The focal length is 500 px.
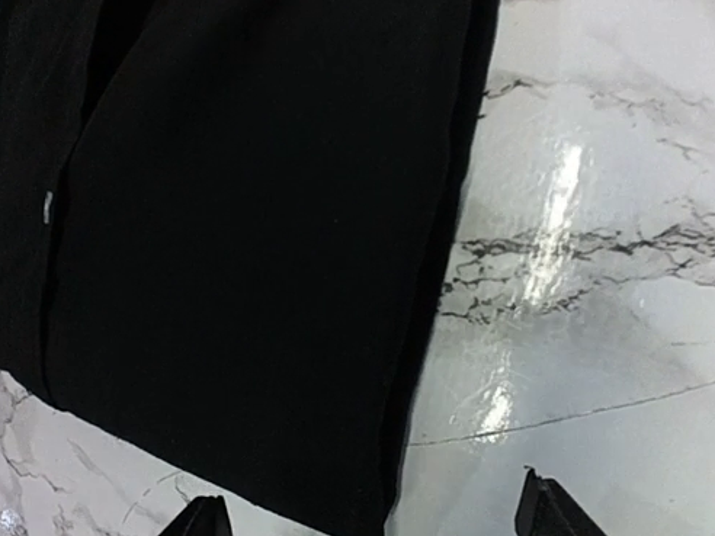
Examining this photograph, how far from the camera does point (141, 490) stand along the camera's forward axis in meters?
0.163

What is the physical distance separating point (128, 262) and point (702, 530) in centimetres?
18.9

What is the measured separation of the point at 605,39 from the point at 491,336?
0.095m

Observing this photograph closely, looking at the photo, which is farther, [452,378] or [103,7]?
[103,7]

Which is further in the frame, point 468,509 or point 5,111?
point 5,111

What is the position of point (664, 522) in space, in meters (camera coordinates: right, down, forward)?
(0.081, 0.067, 0.104)

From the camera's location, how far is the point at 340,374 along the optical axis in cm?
13.3

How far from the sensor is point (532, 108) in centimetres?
13.4

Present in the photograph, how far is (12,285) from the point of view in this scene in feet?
0.580

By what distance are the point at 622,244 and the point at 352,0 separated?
109 millimetres

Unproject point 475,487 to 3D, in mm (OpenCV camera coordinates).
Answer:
(32, 59, 124)

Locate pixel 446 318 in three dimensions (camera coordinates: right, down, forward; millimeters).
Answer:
(24, 14, 134)

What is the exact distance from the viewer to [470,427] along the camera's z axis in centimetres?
12.7

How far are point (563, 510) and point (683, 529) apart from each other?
0.206 feet

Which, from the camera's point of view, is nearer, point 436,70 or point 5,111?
point 436,70

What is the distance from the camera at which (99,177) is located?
0.150m

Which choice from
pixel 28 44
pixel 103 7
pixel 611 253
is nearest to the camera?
pixel 611 253

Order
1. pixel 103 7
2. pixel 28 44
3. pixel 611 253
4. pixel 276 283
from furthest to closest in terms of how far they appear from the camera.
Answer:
pixel 28 44 > pixel 103 7 > pixel 276 283 > pixel 611 253

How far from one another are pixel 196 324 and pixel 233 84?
2.96 inches

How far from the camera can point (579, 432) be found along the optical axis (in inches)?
4.60

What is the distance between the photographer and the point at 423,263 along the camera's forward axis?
13.9 centimetres

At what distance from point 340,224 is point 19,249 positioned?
0.142 meters

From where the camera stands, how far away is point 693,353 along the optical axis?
109mm
